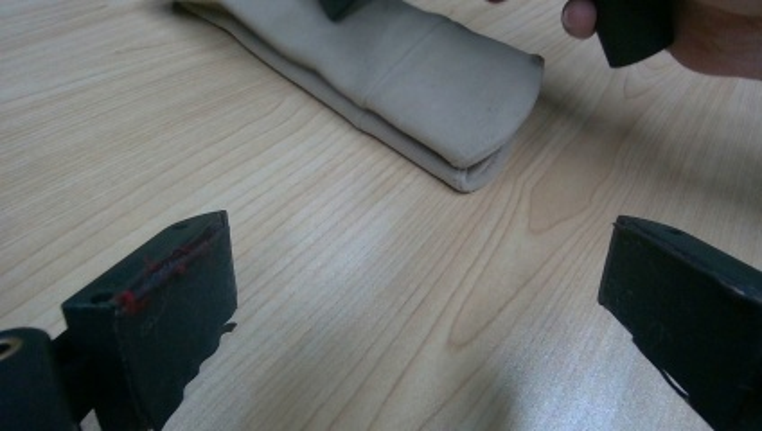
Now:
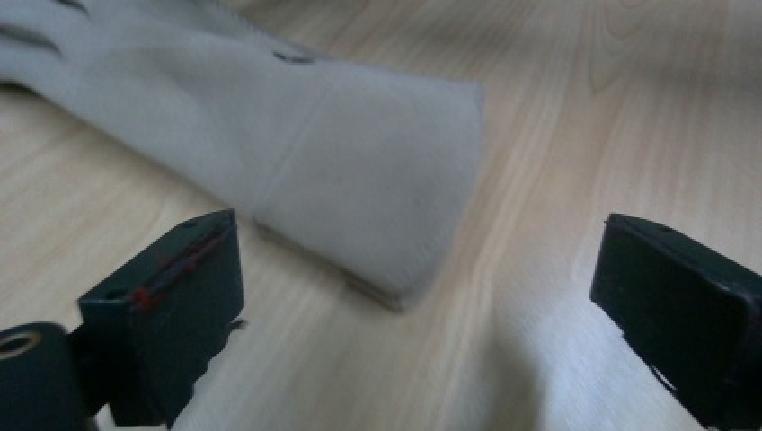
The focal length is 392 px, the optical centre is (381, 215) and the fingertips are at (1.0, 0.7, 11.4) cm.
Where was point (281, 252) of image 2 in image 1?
[372, 142]
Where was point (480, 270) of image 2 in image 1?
[522, 182]
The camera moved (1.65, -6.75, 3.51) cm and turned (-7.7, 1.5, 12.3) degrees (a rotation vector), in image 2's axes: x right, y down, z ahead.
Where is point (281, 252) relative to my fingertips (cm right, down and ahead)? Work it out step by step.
Same point in image 1: (372, 142)
Lens distortion: small
With the camera's turn undone = (372, 142) rotated by (7.7, -1.5, -12.3) degrees = (340, 91)
Shift in y = 91 - 252 = -161 px
Pixels from centre = 91 - 215 = -124 px
Depth = (focal length * move down - pixels from centre * move ahead) / shift = (392 * (-6.75) - (-124) * 3.51) / (-161) = (-2646 - (-435.24)) / (-161) = -2210.76 / (-161) = 13.7 cm
Right of the camera = (x - centre x) * depth / focal length = (281 - 381) * 13.7 / 392 = -3.5 cm
Down from the camera = (y - centre y) * depth / focal length = (252 - 215) * 13.7 / 392 = 1.3 cm
Offset = (right, down, depth) - fingertips = (-3.5, 1.3, 13.7) - (1.0, 0.7, 11.4) = (-4.5, 0.6, 2.3) cm
Between the fingers? no
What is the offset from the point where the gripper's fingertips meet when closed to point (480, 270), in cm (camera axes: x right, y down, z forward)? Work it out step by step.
Same point in image 1: (522, 182)
Lens distortion: small
With the camera's turn undone = (522, 182) rotated by (7.7, -1.5, -12.3) degrees = (498, 100)
Shift in y = 100 - 270 = -170 px
Pixels from centre = 100 - 215 = -115 px
Depth = (focal length * move down - pixels from centre * move ahead) / shift = (392 * (-6.75) - (-115) * 3.51) / (-170) = (-2646 - (-403.65)) / (-170) = -2242.35 / (-170) = 13.2 cm
Right of the camera = (x - centre x) * depth / focal length = (480 - 381) * 13.2 / 392 = 3.3 cm
Down from the camera = (y - centre y) * depth / focal length = (270 - 215) * 13.2 / 392 = 1.9 cm
Offset = (right, down, depth) - fingertips = (3.3, 1.9, 13.2) - (1.0, 0.7, 11.4) = (2.3, 1.2, 1.8) cm
Between the fingers? maybe
